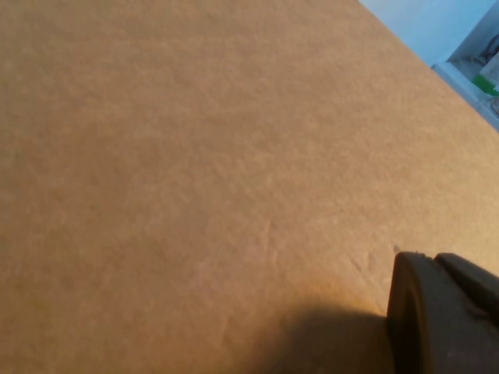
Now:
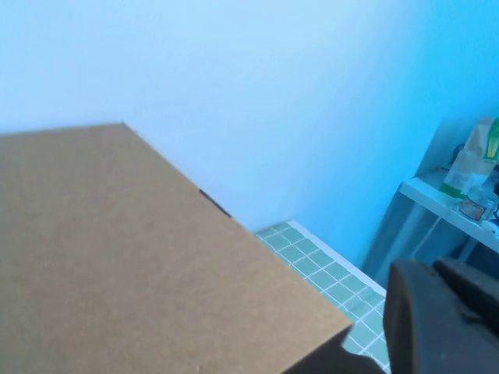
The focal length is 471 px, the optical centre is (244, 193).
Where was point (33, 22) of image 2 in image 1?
out of view
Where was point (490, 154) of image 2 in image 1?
out of view
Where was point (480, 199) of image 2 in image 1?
out of view
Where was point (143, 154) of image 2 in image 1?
out of view
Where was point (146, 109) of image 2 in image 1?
out of view
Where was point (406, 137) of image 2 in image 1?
out of view
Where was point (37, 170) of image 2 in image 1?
out of view
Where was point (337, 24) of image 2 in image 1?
out of view
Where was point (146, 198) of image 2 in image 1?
out of view
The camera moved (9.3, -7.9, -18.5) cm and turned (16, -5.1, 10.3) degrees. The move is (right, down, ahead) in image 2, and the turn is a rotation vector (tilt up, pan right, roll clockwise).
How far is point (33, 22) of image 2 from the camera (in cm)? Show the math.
Same point in image 1: out of view, so can't triangulate
Depth ≈ 38.6 cm
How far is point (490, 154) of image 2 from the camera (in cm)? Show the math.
Same point in image 1: out of view, so can't triangulate
Depth ≈ 107.8 cm
